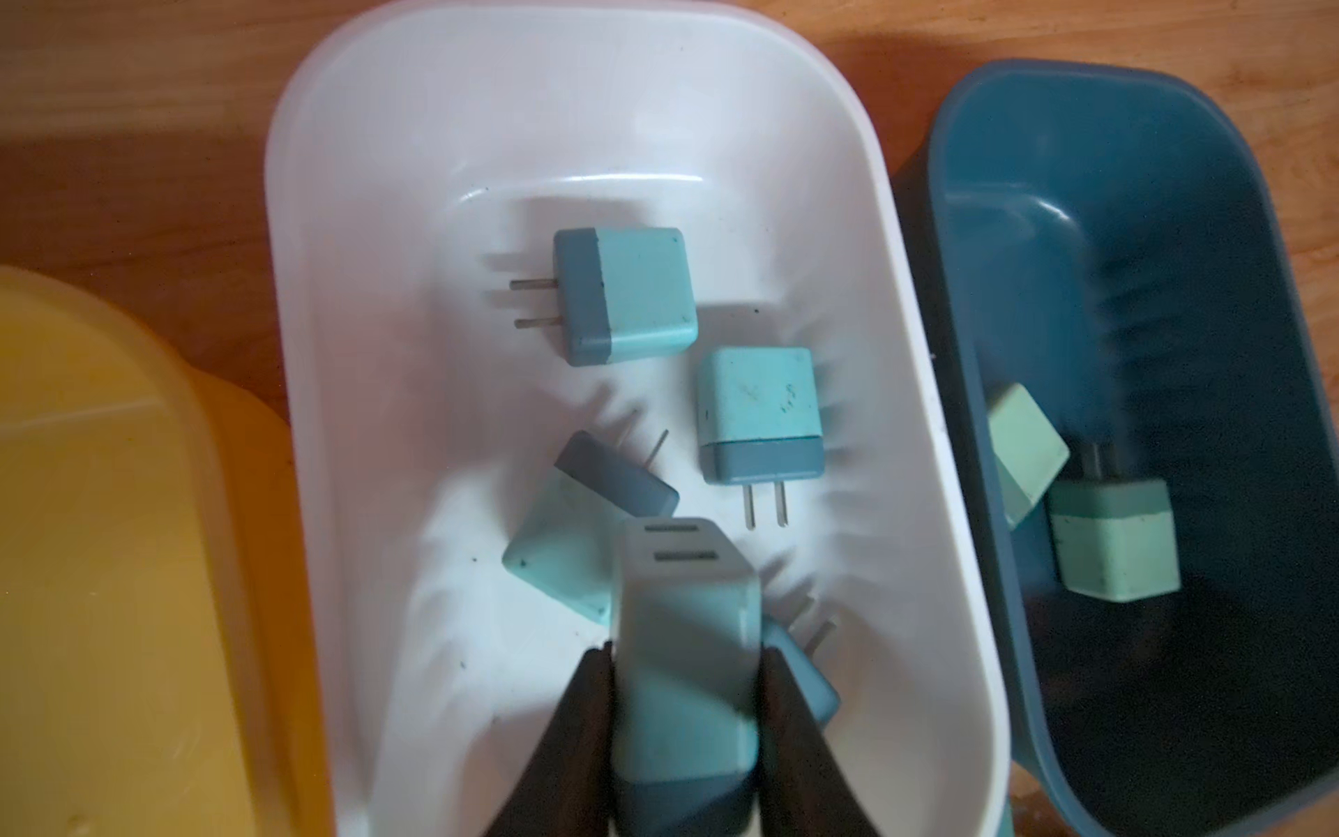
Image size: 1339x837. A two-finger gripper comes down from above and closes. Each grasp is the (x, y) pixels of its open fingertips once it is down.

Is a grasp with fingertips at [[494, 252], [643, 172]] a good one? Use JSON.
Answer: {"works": false, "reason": "slips"}

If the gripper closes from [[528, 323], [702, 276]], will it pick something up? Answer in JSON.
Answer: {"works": true}

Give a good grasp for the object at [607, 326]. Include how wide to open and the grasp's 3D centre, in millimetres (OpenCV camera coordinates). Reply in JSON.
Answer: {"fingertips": [[527, 316], [706, 299]], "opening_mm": 68, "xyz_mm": [-21, -34, 178]}

